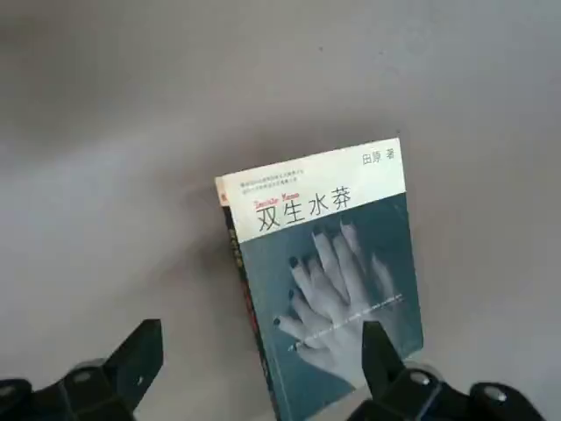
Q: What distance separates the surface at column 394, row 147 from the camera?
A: around 29.8cm
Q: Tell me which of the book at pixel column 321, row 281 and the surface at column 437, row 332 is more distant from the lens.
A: the surface at column 437, row 332
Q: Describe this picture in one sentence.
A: A paperback with Chinese writing and pale hands on its cover lies on a plain greyish surface, with two black gripper fingers at the bottom of the view.
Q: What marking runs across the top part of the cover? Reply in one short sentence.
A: The pale top band has printed Chinese characters in black, with a little red lettering above the largest ones.
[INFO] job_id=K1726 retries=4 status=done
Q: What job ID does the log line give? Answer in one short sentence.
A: The job ID is K1726.
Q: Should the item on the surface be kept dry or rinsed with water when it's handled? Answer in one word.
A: Dry
